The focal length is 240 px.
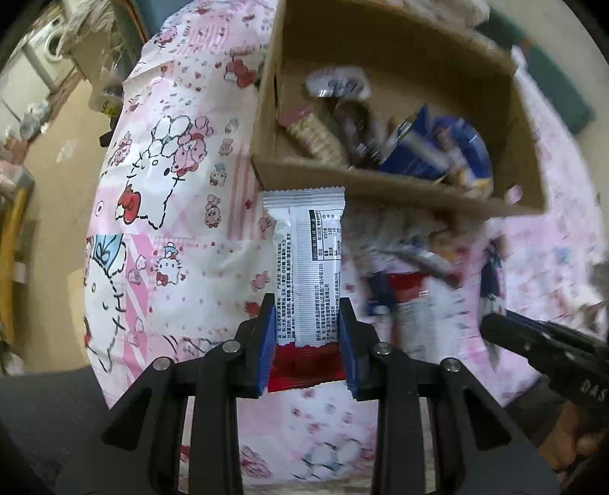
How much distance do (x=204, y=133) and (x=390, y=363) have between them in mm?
255

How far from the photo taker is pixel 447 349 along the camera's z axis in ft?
0.61

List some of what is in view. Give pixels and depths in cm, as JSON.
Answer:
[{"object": "wafer-like bar", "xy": [312, 133], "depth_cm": 20.4}, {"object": "pink cartoon-print cloth", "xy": [171, 228], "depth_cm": 18.5}, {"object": "cardboard box", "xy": [381, 183], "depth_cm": 13.2}]

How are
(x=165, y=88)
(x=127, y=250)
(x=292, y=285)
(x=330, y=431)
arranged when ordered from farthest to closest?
(x=165, y=88)
(x=127, y=250)
(x=330, y=431)
(x=292, y=285)

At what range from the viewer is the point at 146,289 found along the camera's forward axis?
6.68 inches

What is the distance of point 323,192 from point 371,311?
11.4 centimetres

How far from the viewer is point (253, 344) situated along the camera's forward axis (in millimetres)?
80

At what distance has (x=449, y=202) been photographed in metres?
0.16

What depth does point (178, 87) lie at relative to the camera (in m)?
0.23

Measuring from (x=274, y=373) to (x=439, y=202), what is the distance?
17.6 cm

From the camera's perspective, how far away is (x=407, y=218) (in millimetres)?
205

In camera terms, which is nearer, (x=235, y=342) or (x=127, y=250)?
(x=235, y=342)

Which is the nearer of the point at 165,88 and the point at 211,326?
the point at 211,326

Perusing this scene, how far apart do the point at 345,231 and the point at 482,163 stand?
175mm

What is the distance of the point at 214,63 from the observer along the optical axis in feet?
0.77

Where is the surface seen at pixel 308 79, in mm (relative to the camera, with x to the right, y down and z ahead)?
(4, -182, 208)

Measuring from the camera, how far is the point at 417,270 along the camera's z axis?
0.20 metres

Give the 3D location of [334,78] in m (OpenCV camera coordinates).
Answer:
(0.033, -0.186, 0.208)
